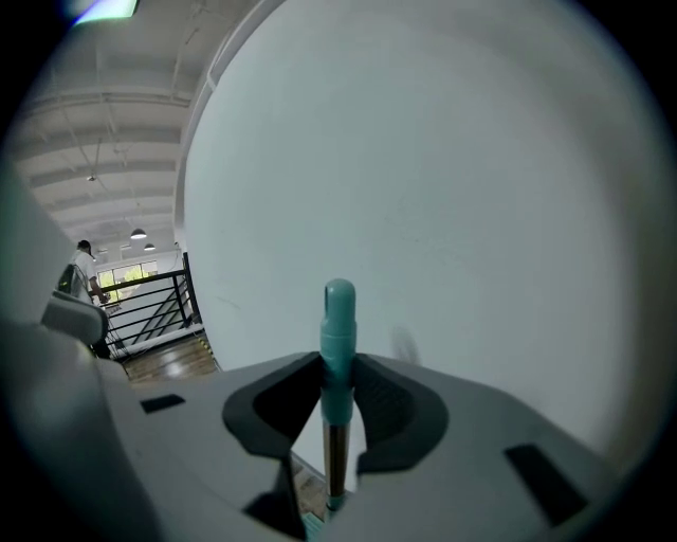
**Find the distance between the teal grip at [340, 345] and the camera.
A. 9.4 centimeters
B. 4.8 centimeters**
A

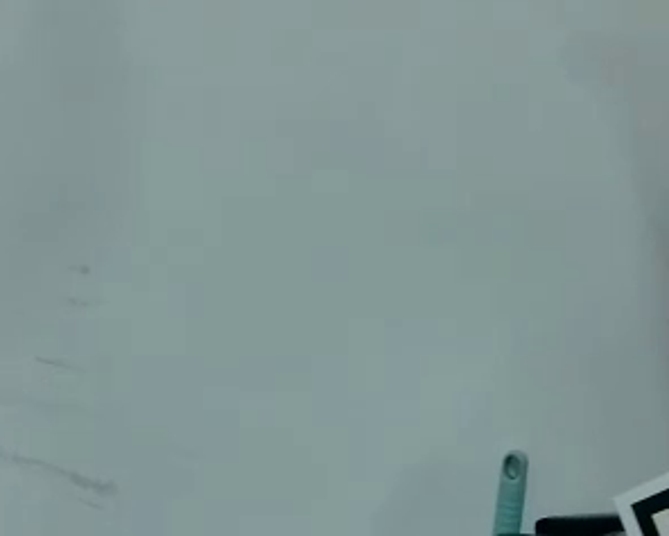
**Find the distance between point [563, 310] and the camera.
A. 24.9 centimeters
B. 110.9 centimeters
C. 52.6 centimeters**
A

